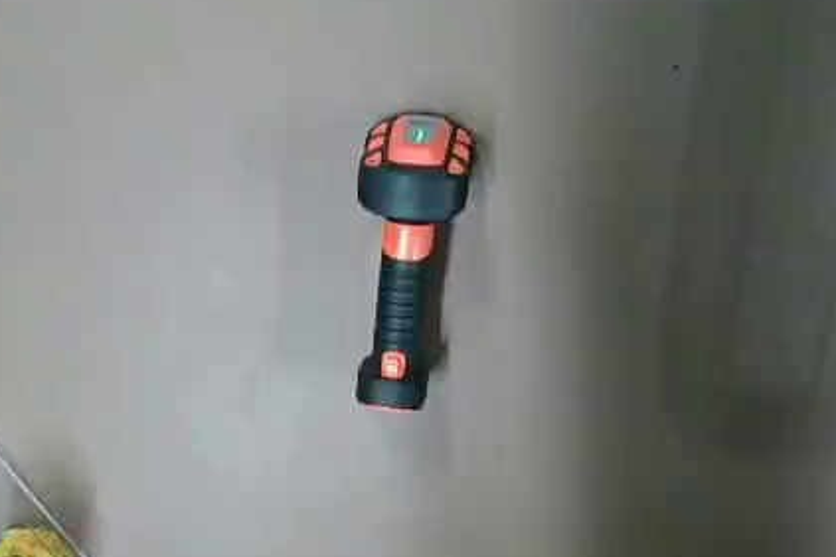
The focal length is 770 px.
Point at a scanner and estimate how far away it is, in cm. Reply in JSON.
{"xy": [402, 263], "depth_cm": 48.7}
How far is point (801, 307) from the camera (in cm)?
53.8
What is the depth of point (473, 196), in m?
0.540
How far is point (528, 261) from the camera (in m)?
0.548
